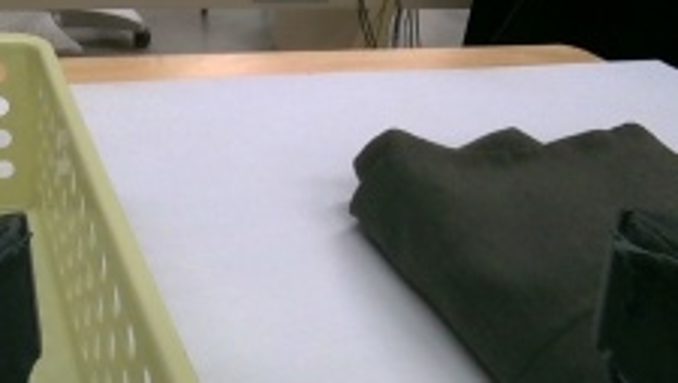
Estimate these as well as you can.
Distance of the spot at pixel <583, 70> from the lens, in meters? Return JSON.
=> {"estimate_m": 0.635}
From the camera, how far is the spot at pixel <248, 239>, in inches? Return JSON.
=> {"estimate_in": 12.4}
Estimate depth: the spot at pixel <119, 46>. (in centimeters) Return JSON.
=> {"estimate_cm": 204.4}
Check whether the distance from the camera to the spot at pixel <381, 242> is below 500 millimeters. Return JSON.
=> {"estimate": true}
